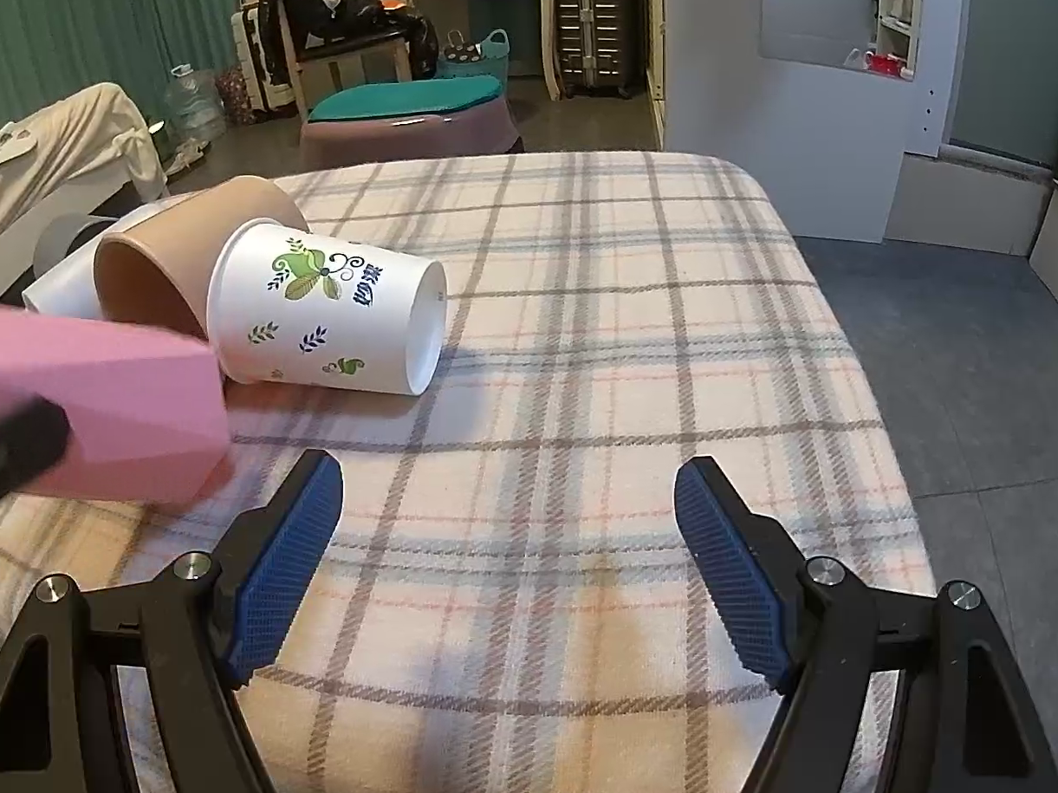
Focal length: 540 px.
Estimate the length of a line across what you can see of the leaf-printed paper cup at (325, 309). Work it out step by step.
Physical span: about 5.5 cm
Opposite edges: (320, 384), (331, 238)
Apparent span = sqrt((331 - 320)^2 + (384 - 238)^2) = 146 px
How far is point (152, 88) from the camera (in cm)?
284.1
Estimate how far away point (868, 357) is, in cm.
86.0
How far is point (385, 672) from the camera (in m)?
0.12
